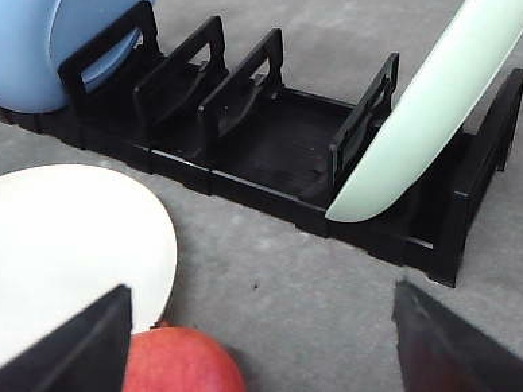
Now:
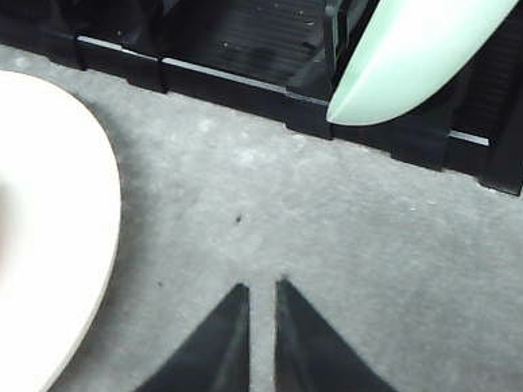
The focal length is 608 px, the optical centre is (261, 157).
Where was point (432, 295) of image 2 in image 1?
[388, 349]
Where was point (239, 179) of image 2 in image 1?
[258, 259]
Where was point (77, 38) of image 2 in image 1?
[151, 150]
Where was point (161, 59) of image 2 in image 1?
[210, 170]
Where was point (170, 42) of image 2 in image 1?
[218, 160]
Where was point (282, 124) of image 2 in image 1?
[292, 224]
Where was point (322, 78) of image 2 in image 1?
[323, 193]
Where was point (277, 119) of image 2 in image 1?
[289, 220]
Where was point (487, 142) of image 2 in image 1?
[432, 246]
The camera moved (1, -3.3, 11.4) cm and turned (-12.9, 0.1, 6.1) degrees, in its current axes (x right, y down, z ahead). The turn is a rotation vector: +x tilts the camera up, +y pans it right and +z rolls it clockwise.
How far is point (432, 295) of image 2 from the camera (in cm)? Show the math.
Match in image 1: (388, 349)
Lens distortion: small
With the camera's turn undone = (388, 349) rotated by (12.9, -0.1, -6.1) degrees = (393, 193)
Parallax in y = 193 − 295 = -102 px
Pixels from centre = 193 − 157 = 36 px
Depth = (focal length × move down − pixels from centre × move ahead) / parallax = (608 × (-3.3) − 36 × 11.4) / (-102) = (-2006.4 − 410.4) / (-102) = -2416.8 / (-102) = 23.7 cm
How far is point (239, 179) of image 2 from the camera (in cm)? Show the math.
Match in image 1: (258, 259)
Lens distortion: small
With the camera's turn undone = (258, 259) rotated by (12.9, -0.1, -6.1) degrees = (260, 121)
Parallax in y = 121 − 179 = -58 px
Pixels from centre = 121 − 157 = -36 px
Depth = (focal length × move down − pixels from centre × move ahead) / parallax = (608 × (-3.3) − (-36) × 11.4) / (-58) = (-2006.4 − (-410.4)) / (-58) = -1596 / (-58) = 27.5 cm
